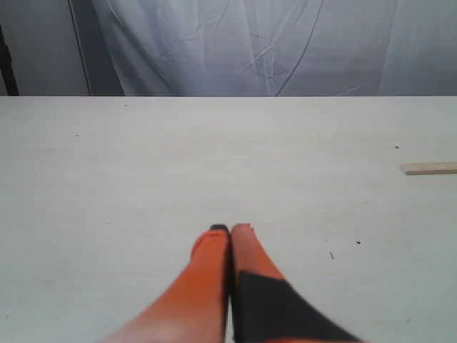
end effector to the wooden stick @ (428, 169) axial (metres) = 0.332
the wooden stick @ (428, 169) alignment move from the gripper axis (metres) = 0.264 to the right / 0.110 down
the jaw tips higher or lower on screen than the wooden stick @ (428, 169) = lower
